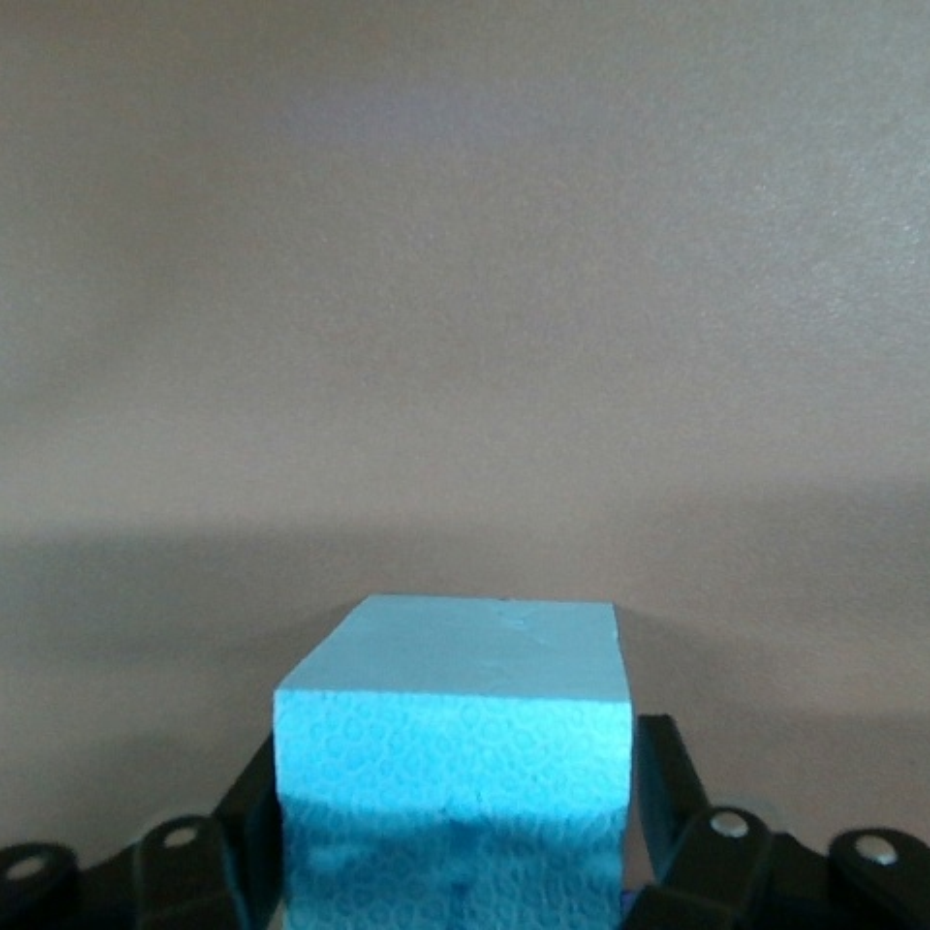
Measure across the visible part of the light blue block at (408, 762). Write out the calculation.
True size: about 5.7 cm
Opposite edges: (278, 762), (630, 762)
Size in pixels = 630 - 278 = 352 px
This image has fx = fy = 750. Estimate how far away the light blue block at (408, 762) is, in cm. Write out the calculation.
Distance from the camera = focal length * true size / size in pixels = 750 * 5.7 / 352 = 12.1 cm
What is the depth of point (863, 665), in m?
0.177
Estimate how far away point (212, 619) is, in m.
0.187
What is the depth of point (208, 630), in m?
0.187
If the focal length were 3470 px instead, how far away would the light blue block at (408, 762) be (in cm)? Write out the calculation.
Distance from the camera = focal length * true size / size in pixels = 3470 * 5.7 / 352 = 56.2 cm
